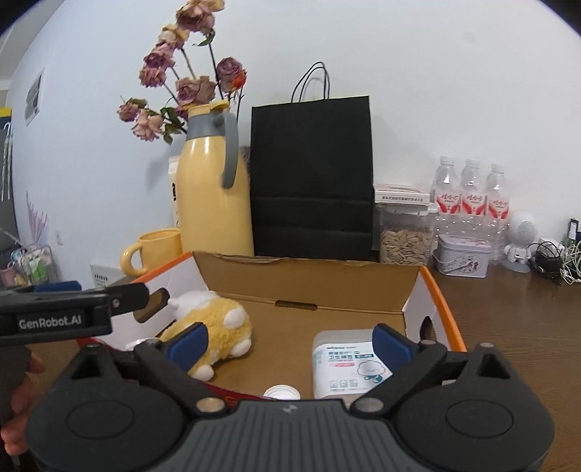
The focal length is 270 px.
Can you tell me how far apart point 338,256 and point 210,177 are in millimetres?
282

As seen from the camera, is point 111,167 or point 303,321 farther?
point 111,167

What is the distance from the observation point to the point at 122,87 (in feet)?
2.252

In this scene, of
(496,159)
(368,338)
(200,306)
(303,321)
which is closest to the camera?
(368,338)

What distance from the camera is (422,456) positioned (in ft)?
0.120

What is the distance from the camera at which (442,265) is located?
444 millimetres

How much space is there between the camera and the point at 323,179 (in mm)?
494

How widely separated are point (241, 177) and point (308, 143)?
0.490 feet

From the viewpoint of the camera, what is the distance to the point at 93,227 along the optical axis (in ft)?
3.128

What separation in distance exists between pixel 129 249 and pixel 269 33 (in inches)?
24.10

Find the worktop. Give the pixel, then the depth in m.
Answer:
[508, 312], 0.302 m

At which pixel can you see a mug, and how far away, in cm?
[152, 251], 45.9 cm

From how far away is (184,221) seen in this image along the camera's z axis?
45.0 centimetres

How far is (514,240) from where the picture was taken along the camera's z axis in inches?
17.61

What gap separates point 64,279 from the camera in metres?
1.230

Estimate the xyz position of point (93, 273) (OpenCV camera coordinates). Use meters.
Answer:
(-0.952, 0.057, 1.047)

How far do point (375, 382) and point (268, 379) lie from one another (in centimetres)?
10.9

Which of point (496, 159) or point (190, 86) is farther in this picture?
point (496, 159)

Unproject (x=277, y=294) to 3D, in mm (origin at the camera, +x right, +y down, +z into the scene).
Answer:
(-18, 44, 368)

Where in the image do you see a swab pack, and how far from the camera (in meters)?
[344,362], 0.190 meters
